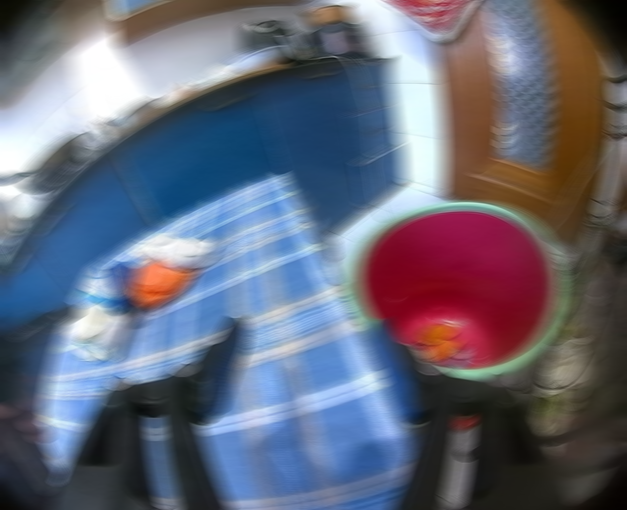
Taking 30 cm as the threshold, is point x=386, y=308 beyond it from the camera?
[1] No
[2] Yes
2
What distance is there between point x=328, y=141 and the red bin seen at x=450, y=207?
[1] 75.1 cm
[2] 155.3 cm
1
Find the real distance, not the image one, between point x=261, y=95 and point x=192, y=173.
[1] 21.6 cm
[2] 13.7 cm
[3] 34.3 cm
3
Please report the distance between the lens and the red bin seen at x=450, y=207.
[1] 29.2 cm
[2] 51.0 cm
1
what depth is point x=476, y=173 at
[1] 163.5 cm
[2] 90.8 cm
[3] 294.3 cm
2
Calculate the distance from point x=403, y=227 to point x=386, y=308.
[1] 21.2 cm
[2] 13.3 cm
2
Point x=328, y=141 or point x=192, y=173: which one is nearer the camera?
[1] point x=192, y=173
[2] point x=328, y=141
1
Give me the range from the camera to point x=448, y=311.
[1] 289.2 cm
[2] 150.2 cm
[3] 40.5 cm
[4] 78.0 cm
3
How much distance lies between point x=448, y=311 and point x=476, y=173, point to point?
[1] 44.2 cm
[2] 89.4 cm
2
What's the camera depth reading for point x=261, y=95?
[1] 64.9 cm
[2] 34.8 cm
1
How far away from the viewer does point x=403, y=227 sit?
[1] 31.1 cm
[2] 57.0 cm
1
